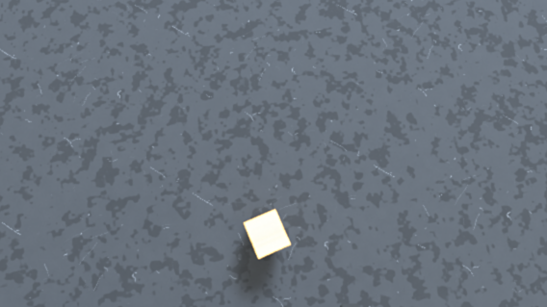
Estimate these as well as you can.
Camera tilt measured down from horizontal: 75 degrees
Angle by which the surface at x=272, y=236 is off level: 0 degrees
